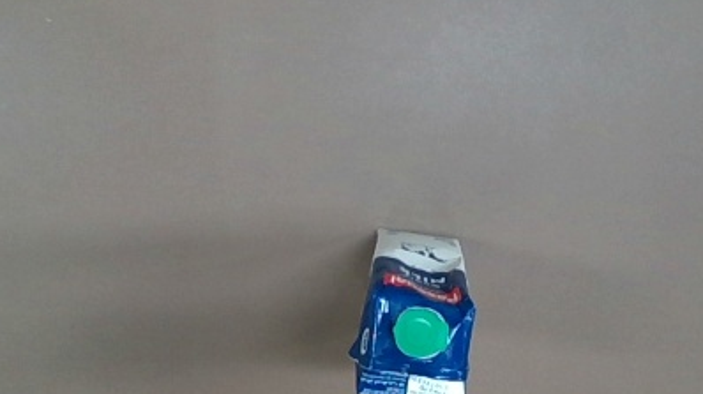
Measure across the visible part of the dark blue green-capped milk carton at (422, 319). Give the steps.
Actual size ≈ 7.3 cm
Edge pixels: (362, 312), (473, 326)
Size in the image = √((473 - 362)² + (326 - 312)²) = 112 px
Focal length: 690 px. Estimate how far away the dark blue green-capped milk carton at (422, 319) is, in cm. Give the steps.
Depth = focal length × actual size / size in the image = 690 × 7.3 / 112 = 45.0 cm
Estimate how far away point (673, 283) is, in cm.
63.5
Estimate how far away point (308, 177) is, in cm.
62.9
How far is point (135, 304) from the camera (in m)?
0.646
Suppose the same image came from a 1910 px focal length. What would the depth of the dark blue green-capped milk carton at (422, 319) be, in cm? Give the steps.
Depth = focal length × actual size / size in the image = 1910 × 7.3 / 112 = 124.5 cm
